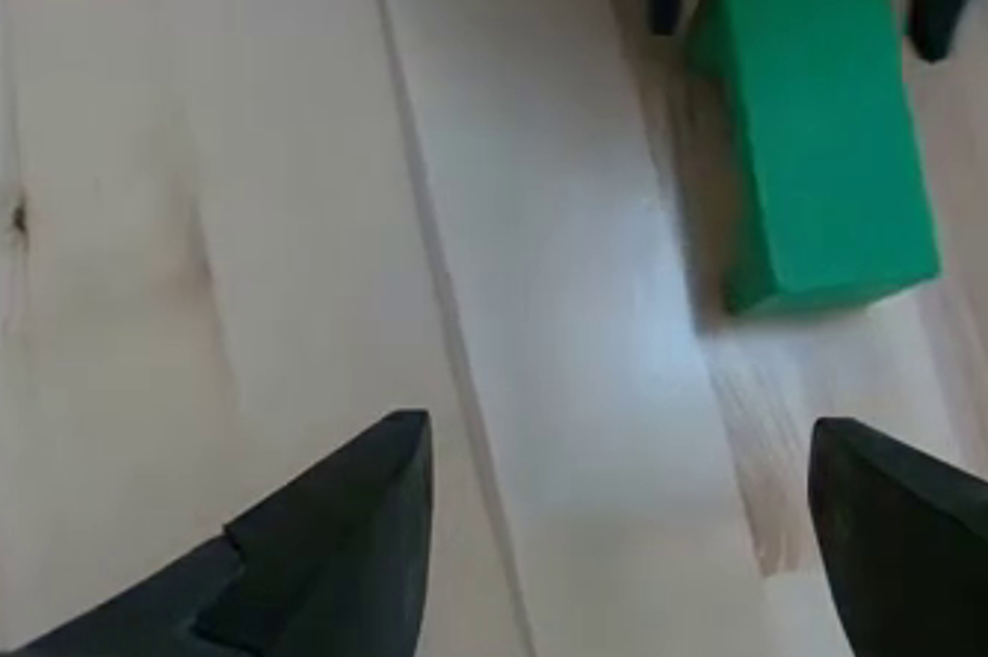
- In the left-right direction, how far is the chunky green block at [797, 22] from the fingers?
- Right 33 mm
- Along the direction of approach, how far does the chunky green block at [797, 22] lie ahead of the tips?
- 74 mm
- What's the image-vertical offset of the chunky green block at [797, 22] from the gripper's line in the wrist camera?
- Up 41 mm
